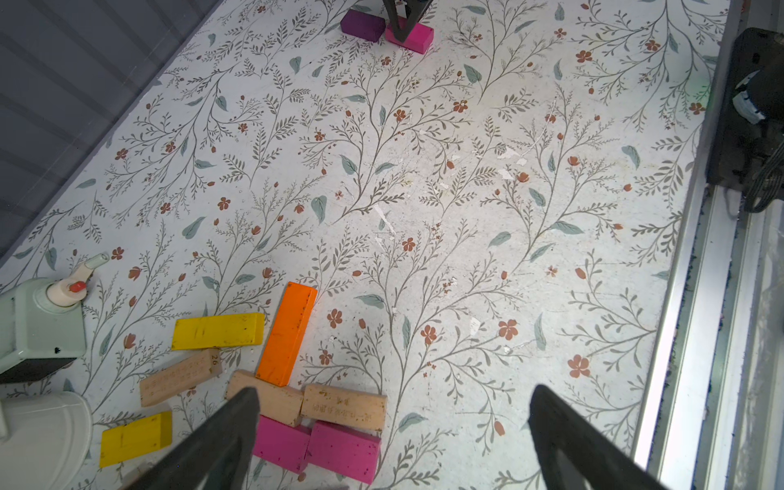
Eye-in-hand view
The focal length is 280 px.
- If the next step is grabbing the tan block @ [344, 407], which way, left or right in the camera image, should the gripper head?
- Left
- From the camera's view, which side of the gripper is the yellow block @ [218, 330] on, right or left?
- Left
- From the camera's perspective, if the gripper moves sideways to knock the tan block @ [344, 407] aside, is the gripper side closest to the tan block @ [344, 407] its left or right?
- Left
